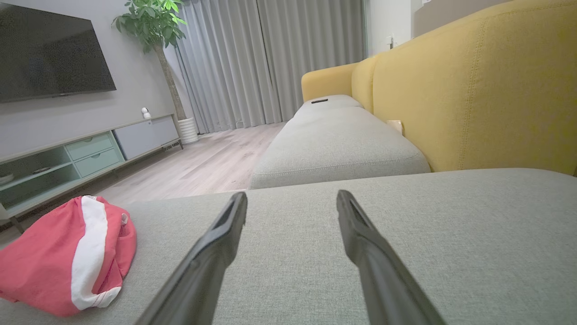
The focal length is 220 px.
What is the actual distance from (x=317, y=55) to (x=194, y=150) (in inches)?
91.73

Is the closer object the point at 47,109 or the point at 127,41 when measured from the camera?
the point at 47,109

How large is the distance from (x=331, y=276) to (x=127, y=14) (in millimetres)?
3775

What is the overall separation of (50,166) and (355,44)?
3.803 meters

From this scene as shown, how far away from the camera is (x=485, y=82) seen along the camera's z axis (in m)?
0.473

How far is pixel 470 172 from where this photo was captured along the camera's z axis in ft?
1.404

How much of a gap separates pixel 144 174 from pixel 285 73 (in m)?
2.555

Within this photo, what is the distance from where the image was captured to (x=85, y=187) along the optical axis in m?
2.171

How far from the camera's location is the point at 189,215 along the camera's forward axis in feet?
1.412

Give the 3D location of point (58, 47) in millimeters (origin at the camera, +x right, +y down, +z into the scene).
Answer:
(-2083, -1209, 1881)

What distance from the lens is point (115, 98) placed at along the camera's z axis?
2.549 m

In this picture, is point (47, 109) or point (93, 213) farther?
point (47, 109)

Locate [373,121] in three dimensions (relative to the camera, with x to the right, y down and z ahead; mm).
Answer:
(386, -271, 1020)

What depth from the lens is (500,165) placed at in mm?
532

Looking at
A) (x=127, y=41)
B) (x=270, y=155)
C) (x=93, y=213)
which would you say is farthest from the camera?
(x=127, y=41)

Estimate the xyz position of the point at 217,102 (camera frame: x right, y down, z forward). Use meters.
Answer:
(-1.256, -1.370, 3.895)

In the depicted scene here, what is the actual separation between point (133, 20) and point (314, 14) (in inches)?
94.82

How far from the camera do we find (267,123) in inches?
154.22

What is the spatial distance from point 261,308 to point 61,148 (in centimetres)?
236.3

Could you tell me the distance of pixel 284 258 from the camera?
0.890 feet

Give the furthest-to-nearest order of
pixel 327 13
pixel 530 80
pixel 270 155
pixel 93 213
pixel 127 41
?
pixel 327 13 → pixel 127 41 → pixel 270 155 → pixel 530 80 → pixel 93 213

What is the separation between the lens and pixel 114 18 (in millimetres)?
2566

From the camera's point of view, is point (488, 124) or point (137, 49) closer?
point (488, 124)
